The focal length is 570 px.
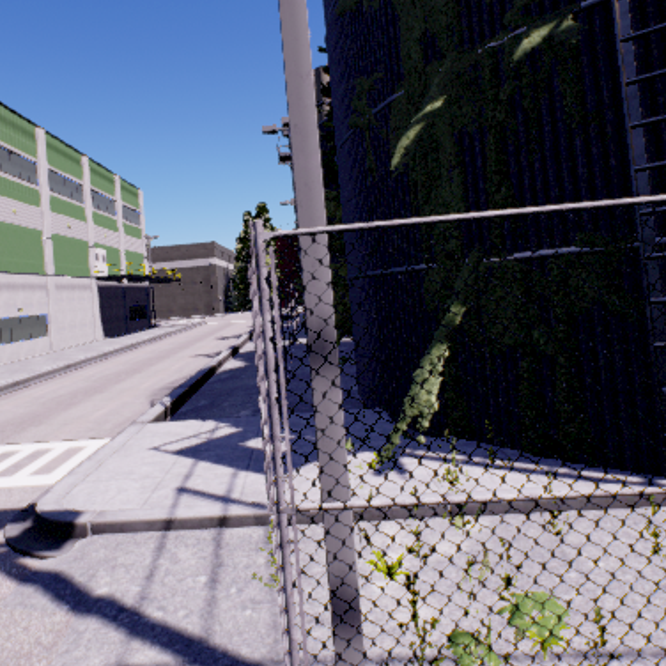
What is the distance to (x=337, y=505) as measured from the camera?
11.2 ft

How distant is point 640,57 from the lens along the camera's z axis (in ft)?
23.2

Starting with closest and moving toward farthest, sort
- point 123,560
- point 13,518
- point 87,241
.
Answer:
point 123,560 < point 13,518 < point 87,241

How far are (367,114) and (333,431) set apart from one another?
8839 mm

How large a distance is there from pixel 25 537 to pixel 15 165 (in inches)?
1253

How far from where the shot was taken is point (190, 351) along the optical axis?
1200 inches

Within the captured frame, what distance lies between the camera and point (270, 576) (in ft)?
18.9

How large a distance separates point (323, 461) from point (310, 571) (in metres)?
2.69

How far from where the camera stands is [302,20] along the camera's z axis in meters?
3.41

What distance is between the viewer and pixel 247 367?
859 inches

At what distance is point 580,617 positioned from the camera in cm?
505

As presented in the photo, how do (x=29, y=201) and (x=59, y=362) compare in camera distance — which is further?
(x=29, y=201)

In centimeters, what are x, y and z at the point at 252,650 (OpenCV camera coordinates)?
(-66, 242, 463)

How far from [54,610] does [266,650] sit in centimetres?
230

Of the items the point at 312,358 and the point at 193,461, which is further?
the point at 193,461

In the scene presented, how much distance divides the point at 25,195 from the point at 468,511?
34514mm

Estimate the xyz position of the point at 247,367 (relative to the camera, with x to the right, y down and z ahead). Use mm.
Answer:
(-3410, 1246, 21824)

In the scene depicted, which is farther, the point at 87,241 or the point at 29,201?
the point at 87,241

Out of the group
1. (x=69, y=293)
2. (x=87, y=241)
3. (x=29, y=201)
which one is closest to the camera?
(x=29, y=201)

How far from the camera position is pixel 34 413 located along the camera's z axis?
50.3 ft

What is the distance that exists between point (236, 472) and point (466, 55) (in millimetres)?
7122

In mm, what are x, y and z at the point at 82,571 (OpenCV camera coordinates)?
(-2660, 2478, 5953)

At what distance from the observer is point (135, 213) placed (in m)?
56.9
